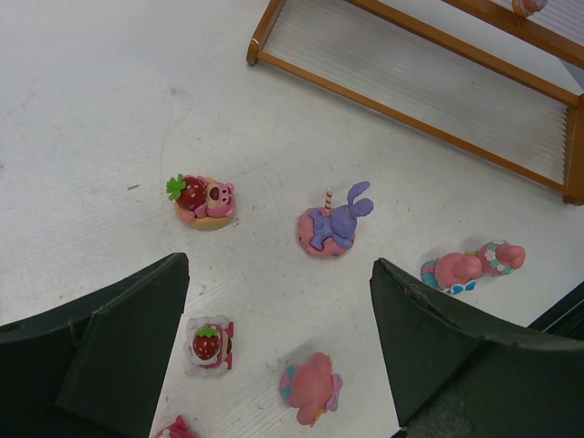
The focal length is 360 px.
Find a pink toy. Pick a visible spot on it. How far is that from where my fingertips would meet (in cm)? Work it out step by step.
Where the fingertips would meet: pixel (278, 264), depth: about 14.9 cm
Pink toy: pixel (502, 257), depth: about 38.4 cm
Forward = object depth - fingertip depth = 38.4 - 14.9 = 23.5 cm
Right of the fingertips: about 23.4 cm
Down from the fingertips: about 2.0 cm
Total distance = sqrt(forward^2 + right^2 + down^2) = sqrt(23.5^2 + 23.4^2 + 2.0^2) = 33.2 cm
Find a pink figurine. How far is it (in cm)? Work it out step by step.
Location: (311, 387)
Edge pixels: (298, 365), (326, 411)
Size in pixels = sqrt((326 - 298)^2 + (411 - 365)^2) = 54 px
Physical size: about 4.4 cm
Distance = focal length * physical size / size in pixels = 360 * 4.4 / 54 = 29.3 cm
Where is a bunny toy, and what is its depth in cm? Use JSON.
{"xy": [327, 228], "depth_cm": 37.3}
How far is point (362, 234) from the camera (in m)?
0.42
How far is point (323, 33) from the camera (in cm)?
49.6
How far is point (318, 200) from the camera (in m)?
0.42
